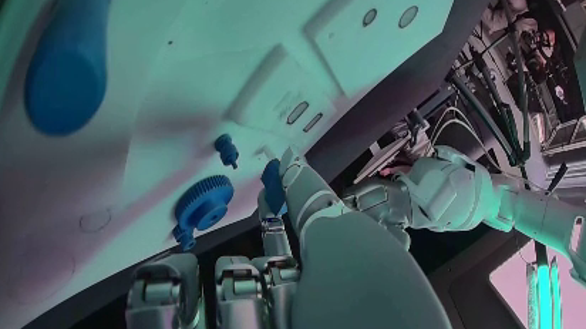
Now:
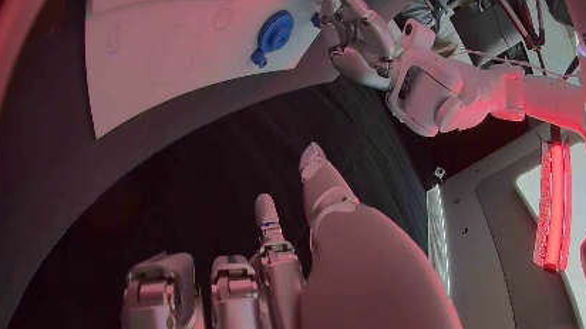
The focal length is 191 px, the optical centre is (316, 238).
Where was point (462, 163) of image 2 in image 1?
[435, 264]
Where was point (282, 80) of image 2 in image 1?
[236, 225]
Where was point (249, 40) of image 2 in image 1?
[161, 220]
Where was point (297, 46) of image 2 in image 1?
[250, 198]
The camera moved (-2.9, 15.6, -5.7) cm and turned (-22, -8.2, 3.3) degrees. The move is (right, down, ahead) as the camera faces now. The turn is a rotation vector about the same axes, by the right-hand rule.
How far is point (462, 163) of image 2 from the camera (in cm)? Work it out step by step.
In image 1: (435, 264)
Lens distortion: too large to triangulate
Depth ≈ 208.7 cm
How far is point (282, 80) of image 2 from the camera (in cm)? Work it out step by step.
In image 1: (236, 225)
Lens distortion: too large to triangulate
Depth ≈ 39.8 cm
